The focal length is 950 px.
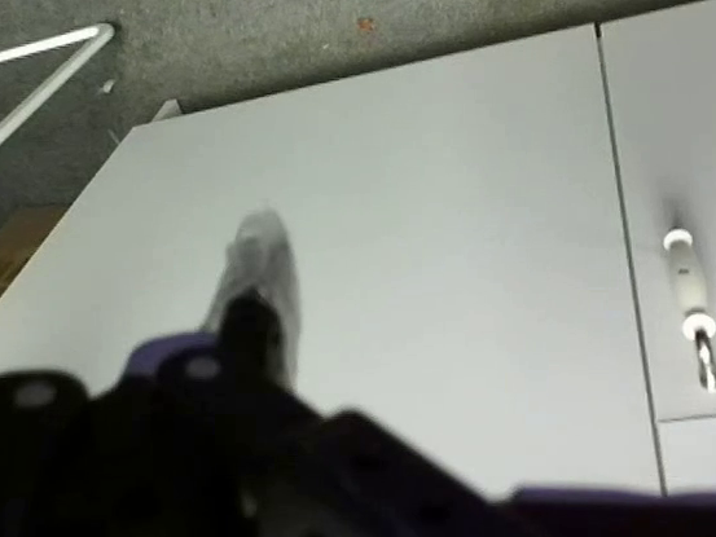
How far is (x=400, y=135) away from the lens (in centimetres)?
89.7

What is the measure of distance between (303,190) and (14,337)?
0.934 ft

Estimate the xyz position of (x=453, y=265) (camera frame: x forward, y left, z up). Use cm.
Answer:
(70.0, -7.0, 0.3)

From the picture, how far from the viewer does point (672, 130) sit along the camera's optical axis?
0.76 metres

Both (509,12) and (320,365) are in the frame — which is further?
(509,12)

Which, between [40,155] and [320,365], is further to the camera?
[40,155]

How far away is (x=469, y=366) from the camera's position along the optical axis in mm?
609

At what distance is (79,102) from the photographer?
3.959 feet

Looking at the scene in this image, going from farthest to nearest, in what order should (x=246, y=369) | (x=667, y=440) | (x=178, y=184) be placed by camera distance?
(x=178, y=184) > (x=667, y=440) > (x=246, y=369)

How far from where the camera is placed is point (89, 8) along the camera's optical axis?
112.2 centimetres

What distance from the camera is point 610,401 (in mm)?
551

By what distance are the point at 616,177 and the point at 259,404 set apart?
658 mm

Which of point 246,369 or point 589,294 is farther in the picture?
point 589,294

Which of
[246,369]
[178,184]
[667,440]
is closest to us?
[246,369]

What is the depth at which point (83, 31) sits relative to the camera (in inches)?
44.51

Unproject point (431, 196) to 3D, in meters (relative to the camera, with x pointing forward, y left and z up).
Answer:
(0.790, -0.061, 0.061)

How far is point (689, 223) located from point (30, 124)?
2.942ft

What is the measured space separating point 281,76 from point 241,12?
92mm

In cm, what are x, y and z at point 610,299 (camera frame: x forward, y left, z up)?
(61.8, -16.3, -1.9)

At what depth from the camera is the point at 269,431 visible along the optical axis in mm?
102

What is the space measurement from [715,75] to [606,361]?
0.35 meters

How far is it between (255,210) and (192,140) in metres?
0.22

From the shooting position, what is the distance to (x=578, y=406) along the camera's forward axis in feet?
1.82
